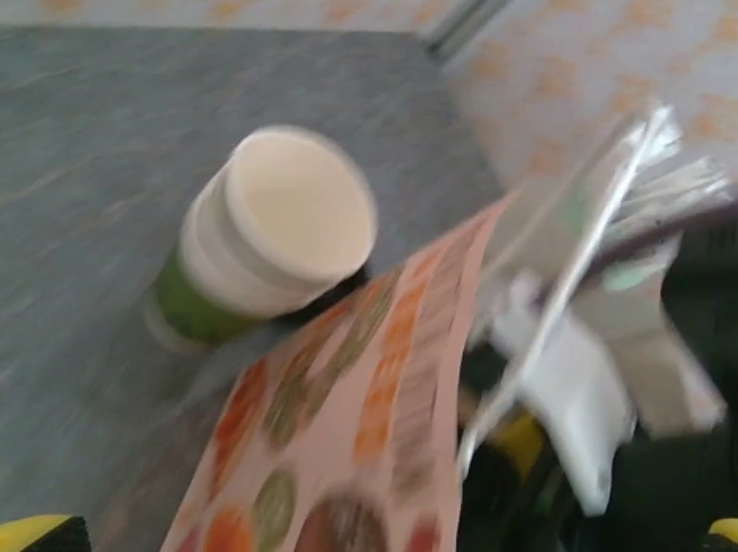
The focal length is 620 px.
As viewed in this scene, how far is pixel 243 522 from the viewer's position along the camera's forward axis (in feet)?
0.926

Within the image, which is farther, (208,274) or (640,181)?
(640,181)

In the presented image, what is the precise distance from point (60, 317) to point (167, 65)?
0.241m

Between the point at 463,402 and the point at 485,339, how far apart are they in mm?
24

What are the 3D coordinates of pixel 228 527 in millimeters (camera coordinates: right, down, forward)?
(-67, 121, 294)

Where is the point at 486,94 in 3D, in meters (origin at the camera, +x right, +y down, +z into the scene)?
(0.154, -0.236, 0.820)

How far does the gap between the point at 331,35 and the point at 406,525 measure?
1.964 feet

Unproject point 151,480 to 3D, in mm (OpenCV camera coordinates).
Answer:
(-134, 125, 377)

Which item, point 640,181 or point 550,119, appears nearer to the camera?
point 640,181

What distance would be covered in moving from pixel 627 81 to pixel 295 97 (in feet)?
1.228

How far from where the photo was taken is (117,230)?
436 millimetres

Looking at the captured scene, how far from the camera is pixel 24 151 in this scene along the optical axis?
1.377 ft

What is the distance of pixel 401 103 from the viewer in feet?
2.303

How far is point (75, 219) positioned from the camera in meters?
0.420

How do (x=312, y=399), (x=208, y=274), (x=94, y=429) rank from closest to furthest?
(x=312, y=399), (x=208, y=274), (x=94, y=429)

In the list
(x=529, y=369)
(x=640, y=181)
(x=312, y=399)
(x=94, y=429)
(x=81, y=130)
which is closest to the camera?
(x=529, y=369)

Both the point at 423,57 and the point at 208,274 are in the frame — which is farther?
the point at 423,57

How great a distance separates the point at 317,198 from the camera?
0.343 meters

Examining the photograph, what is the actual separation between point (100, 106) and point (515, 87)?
1.678 feet

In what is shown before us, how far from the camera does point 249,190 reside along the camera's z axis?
313mm

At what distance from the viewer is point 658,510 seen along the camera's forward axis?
0.606ft

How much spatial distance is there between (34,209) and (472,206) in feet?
1.465

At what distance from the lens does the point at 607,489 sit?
7.64 inches
